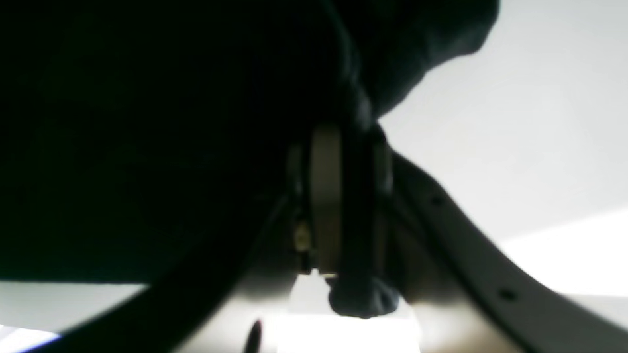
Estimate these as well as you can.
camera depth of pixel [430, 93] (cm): 14.4
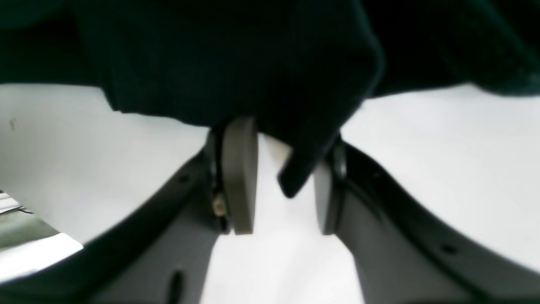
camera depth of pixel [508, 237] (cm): 10.5
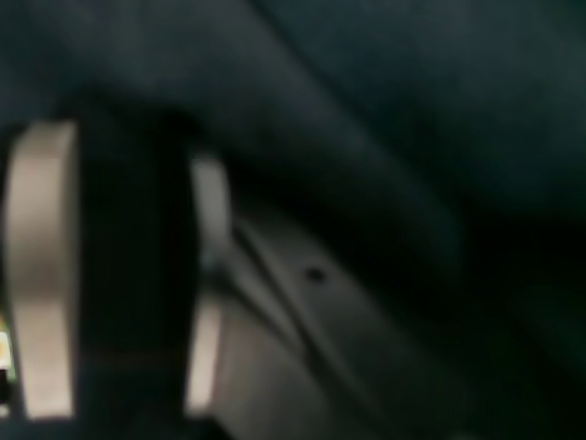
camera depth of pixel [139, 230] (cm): 10.8
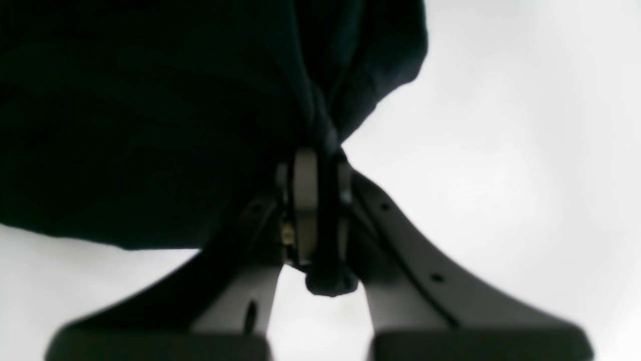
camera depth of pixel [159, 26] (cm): 12.2
